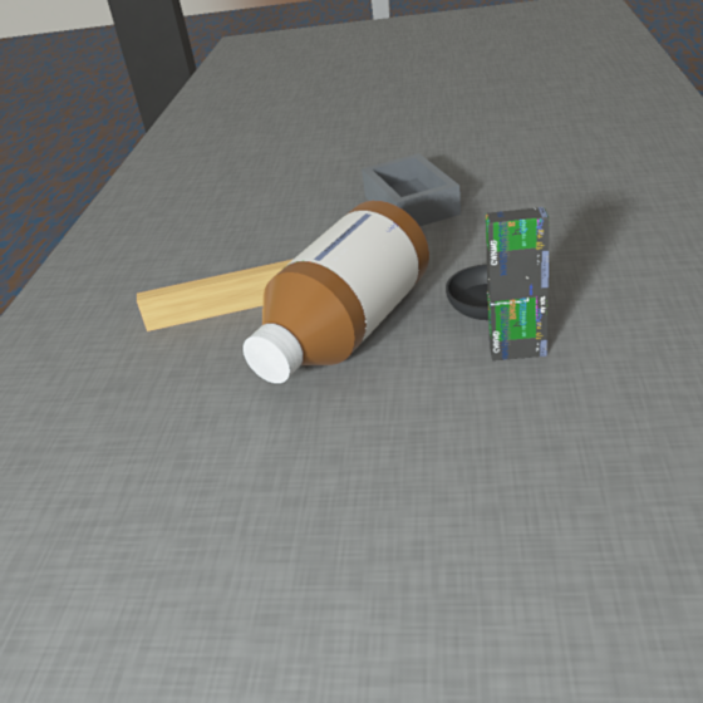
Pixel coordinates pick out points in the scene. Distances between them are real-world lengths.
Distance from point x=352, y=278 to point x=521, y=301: 9.3 cm
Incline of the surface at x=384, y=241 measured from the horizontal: 41 deg
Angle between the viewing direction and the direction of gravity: 54 deg
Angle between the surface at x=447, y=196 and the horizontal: 89 deg
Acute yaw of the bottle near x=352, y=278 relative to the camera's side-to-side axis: 59 deg
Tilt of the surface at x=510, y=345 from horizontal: 90 deg
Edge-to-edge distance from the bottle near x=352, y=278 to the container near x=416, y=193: 6.9 cm
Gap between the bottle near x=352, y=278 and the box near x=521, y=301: 5.7 cm
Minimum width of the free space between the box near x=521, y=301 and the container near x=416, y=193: 16.2 cm
